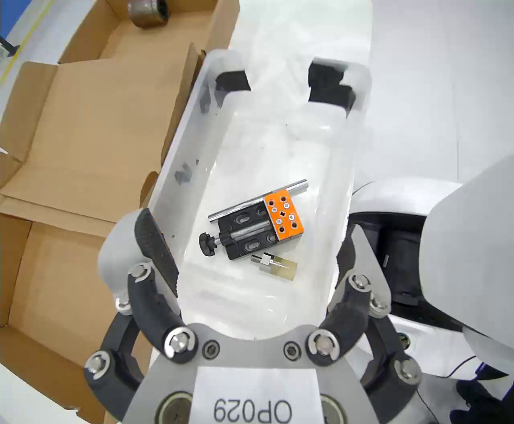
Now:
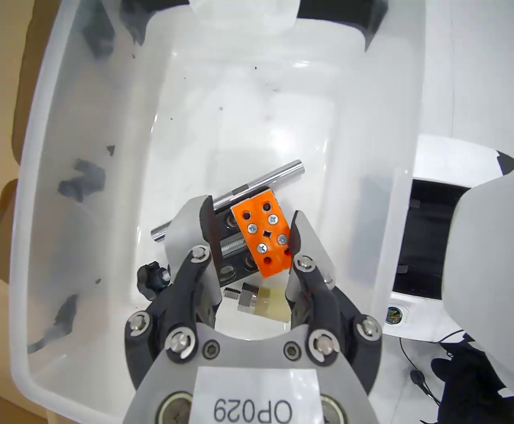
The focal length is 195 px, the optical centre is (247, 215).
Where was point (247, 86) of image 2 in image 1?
[278, 134]
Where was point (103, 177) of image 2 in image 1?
[190, 175]
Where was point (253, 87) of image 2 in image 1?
[281, 134]
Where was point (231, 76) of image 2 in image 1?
[268, 128]
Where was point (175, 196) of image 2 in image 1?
[228, 194]
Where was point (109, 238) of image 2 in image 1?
[183, 216]
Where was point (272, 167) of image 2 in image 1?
[288, 182]
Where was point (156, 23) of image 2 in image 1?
[230, 97]
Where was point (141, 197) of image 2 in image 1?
[206, 194]
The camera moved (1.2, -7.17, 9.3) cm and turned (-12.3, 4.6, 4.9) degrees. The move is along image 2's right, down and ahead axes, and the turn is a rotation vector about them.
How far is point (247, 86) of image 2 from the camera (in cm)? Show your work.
Same point in image 1: (278, 134)
Lens distortion: small
Without the rotation = (278, 134) rotated by (12.3, -4.6, -4.9) degrees = (255, 78)
Shift in x = 255 - 247 = 8 px, too small to triangulate
Depth by eye ~ 18.2 cm
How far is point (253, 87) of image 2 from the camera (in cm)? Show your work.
Same point in image 1: (281, 134)
Lens distortion: small
Without the rotation = (281, 134) rotated by (12.3, -4.6, -4.9) degrees = (259, 78)
Shift in y = 78 - 87 = -9 px, too small to triangulate
Depth by eye ~ 18.2 cm
